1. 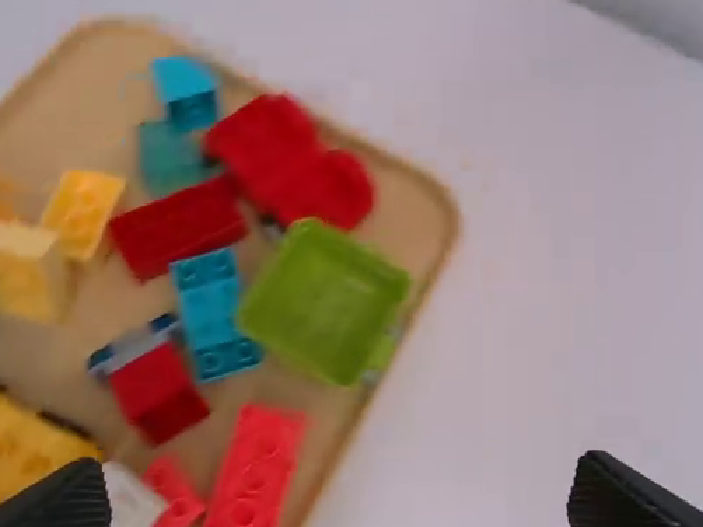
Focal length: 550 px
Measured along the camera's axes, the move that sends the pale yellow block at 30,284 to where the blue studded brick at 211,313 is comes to 0.090 m right, 0.015 m down and 0.006 m forward.
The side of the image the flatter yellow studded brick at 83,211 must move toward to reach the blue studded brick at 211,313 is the right.
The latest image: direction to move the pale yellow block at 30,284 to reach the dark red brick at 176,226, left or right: right
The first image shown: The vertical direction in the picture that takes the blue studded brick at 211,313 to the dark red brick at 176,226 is up.
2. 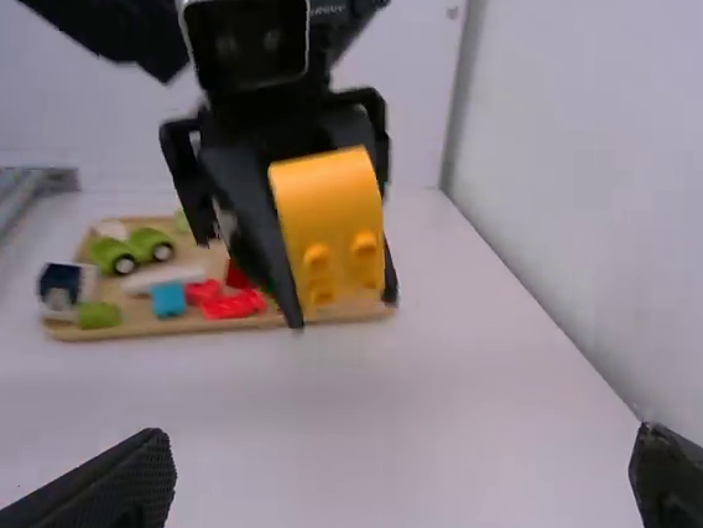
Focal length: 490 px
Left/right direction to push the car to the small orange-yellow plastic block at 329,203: right.
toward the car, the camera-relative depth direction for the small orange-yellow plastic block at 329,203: farther
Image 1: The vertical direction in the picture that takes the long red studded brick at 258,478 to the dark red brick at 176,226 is up.
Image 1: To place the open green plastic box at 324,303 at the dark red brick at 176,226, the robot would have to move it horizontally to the left in the image.
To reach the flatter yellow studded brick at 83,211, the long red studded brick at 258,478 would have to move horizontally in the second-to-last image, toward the left.
